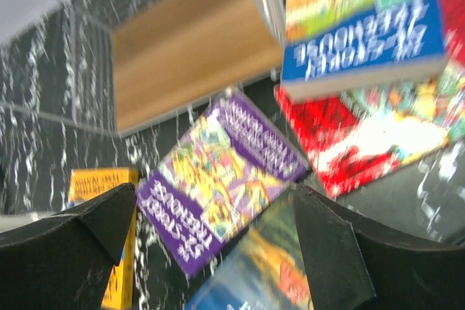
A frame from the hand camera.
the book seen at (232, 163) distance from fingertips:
7.1in
